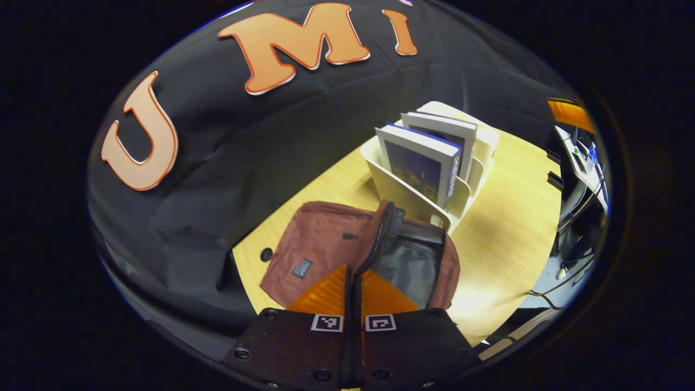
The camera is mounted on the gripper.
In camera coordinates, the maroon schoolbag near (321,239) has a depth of 385 mm.
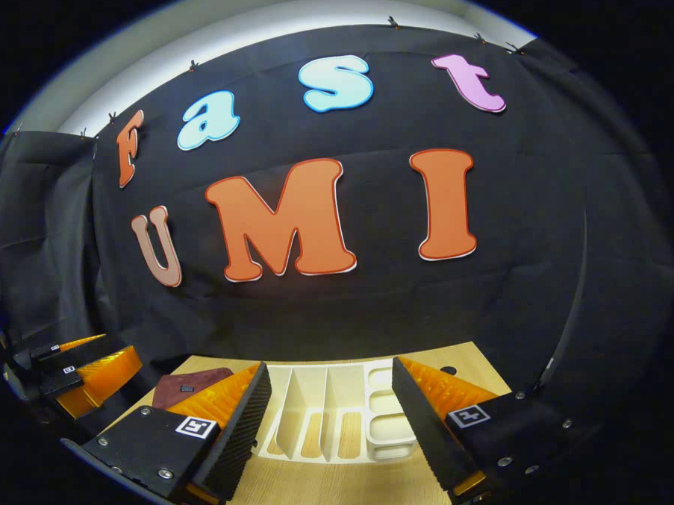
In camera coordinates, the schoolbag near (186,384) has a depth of 468 mm.
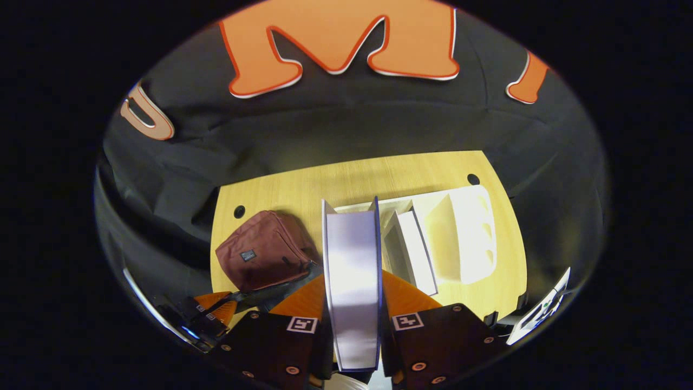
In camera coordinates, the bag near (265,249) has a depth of 383 mm.
